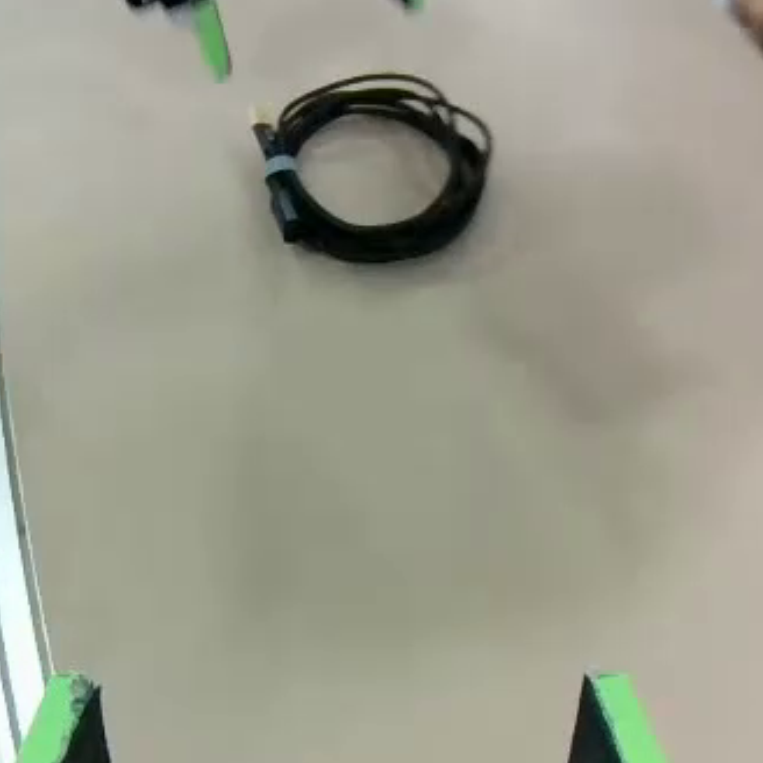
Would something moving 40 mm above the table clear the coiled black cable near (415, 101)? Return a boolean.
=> true
